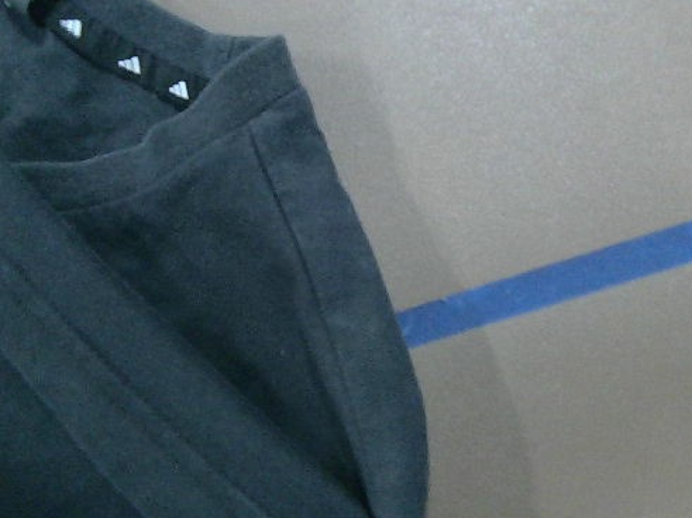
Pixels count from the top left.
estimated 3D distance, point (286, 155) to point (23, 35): 9.2 cm
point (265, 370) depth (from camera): 17.2 cm
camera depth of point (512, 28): 18.1 cm
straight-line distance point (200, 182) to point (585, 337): 10.7 cm
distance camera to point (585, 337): 16.6 cm
